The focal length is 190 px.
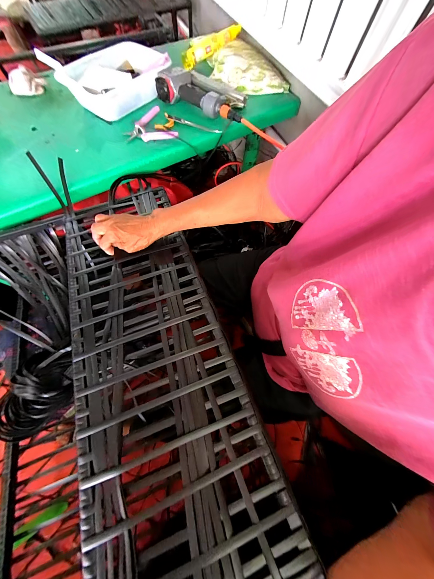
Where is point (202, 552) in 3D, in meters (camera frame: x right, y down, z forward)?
(-0.016, 0.282, 0.203)

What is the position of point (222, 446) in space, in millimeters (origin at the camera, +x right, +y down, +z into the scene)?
(7, 209, 252)

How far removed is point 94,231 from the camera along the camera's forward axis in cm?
36.9

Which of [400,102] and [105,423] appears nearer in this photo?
[400,102]

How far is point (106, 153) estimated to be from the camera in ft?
1.615

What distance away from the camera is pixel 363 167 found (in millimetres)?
158

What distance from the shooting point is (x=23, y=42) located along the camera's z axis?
1.452 metres

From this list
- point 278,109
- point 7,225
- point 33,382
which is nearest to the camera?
point 33,382

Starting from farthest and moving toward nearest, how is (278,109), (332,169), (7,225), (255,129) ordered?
1. (278,109)
2. (255,129)
3. (7,225)
4. (332,169)

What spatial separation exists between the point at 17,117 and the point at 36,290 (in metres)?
0.504

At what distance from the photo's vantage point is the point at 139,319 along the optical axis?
0.332 metres

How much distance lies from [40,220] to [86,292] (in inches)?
9.94

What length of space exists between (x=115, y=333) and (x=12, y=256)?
405 millimetres

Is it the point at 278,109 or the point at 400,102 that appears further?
the point at 278,109

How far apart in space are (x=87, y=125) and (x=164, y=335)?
62.2 cm

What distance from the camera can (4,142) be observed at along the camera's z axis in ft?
1.714

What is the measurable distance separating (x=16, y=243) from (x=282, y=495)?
2.330ft

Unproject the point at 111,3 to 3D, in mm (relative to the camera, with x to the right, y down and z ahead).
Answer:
(-462, -1257, 834)

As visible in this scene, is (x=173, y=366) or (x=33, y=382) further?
(x=33, y=382)

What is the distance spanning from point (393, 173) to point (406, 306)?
101 millimetres

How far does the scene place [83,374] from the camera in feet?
0.958

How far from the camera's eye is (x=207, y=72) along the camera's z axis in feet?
2.226

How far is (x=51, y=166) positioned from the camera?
520 mm
